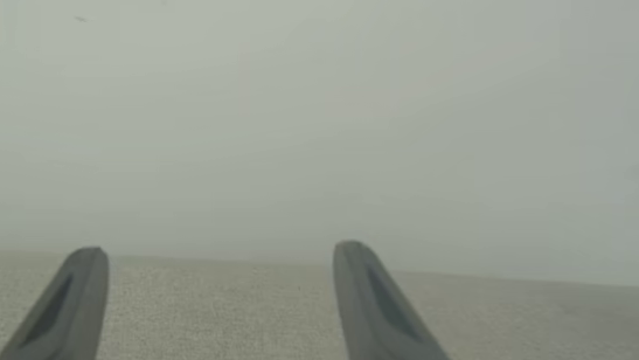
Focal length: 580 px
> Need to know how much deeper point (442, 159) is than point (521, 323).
218mm
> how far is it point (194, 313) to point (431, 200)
375mm
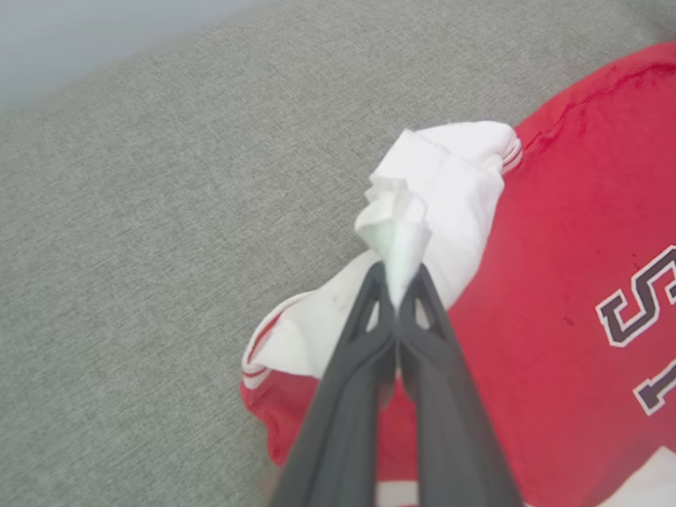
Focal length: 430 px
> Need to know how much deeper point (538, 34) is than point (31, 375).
82mm
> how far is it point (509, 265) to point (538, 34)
193mm
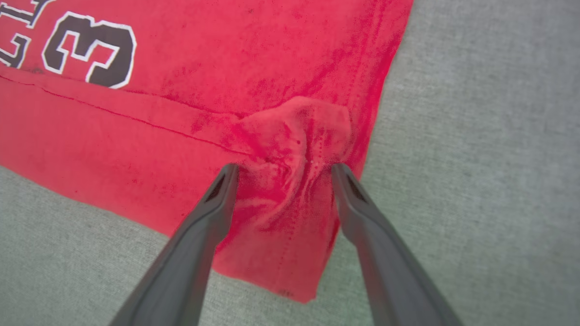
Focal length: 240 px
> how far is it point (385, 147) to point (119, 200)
146mm
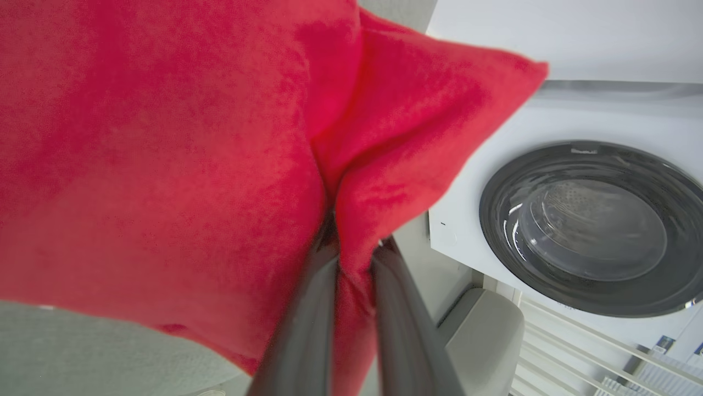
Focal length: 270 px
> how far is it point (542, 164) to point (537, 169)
15mm
